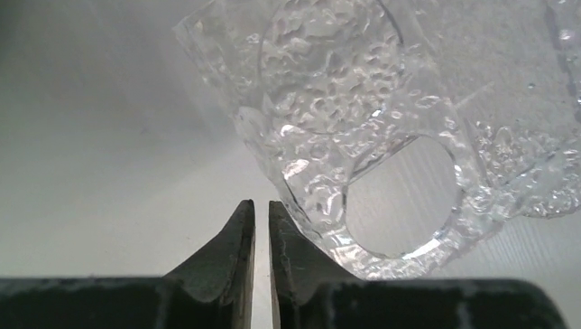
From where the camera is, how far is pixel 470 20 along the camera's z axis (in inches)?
7.47

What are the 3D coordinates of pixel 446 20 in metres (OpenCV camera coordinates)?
(0.073, -0.068, 0.186)

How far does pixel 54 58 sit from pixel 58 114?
0.072 feet

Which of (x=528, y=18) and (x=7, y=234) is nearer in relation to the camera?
(x=7, y=234)

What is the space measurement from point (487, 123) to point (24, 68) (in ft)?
0.704

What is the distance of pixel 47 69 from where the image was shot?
14.5 centimetres

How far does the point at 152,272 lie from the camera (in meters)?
0.178

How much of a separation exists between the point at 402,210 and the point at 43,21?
185mm

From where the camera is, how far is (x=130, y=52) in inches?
6.00

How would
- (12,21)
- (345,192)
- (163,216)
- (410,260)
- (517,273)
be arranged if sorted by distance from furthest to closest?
(517,273) > (410,260) > (345,192) > (163,216) > (12,21)

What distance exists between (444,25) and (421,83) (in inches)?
1.12

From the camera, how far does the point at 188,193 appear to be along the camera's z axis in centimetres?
17.4

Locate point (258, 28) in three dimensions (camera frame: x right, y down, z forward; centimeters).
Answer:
(-1.4, -5.7, 16.2)

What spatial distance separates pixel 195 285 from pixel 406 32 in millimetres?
155

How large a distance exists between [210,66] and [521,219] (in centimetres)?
19.8

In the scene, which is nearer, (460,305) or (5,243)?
(460,305)

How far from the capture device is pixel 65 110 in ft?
0.494

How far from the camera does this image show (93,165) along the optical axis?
159 mm

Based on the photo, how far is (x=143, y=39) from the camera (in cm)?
15.3

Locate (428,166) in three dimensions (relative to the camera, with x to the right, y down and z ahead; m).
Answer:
(0.071, 0.001, 0.205)

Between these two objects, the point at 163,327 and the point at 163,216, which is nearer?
the point at 163,327

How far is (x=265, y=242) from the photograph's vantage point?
0.191 m

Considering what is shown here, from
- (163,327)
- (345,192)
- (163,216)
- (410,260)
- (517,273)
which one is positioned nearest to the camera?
(163,327)
